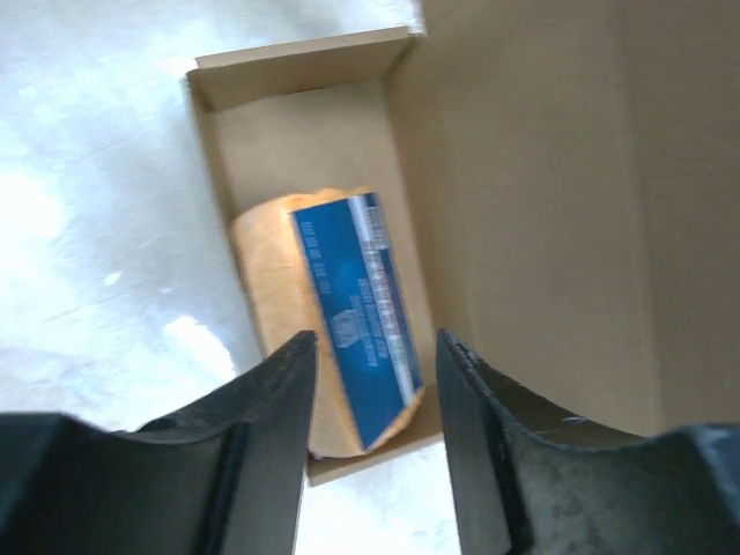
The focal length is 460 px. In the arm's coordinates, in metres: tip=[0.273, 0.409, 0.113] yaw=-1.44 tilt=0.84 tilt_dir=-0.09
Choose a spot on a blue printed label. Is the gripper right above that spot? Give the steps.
Blue printed label: at (342, 234)
Spot straight below the gripper: (353, 322)
Offset right in the image ≈ -0.003 m
Offset up in the image ≈ 0.036 m
Image right, in the arm's axes = (cos(yaw), sin(yaw)) = (cos(-1.44), sin(-1.44)) = (0.130, -0.991)
Image up, in the arm's axes = (-sin(yaw), cos(yaw)) = (0.991, 0.130)
Move = offset right × image right + offset up × image up = -0.003 × (0.130, -0.991) + 0.036 × (0.991, 0.130) = (0.035, 0.008) m
Target = tip + move = (0.273, 0.409) + (0.035, 0.008) = (0.308, 0.417) m
Length of the move = √(0.035² + 0.008²) = 0.036 m
Lined up (within 0.02 m)? 0.036 ≥ 0.02, so no
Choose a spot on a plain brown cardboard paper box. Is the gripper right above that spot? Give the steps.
Plain brown cardboard paper box: at (546, 145)
Spot straight below the gripper: (353, 322)
Offset right in the image ≈ 0.052 m
Offset up in the image ≈ 0.062 m
Image right, in the arm's axes = (cos(yaw), sin(yaw)) = (cos(-1.44), sin(-1.44)) = (0.130, -0.991)
Image up, in the arm's axes = (-sin(yaw), cos(yaw)) = (0.991, 0.130)
Move = offset right × image right + offset up × image up = 0.052 × (0.130, -0.991) + 0.062 × (0.991, 0.130) = (0.068, -0.043) m
Target = tip + move = (0.273, 0.409) + (0.068, -0.043) = (0.341, 0.366) m
Length of the move = √(0.068² + (-0.043)²) = 0.080 m
Lined up (within 0.02 m)? 0.080 ≥ 0.02, so no
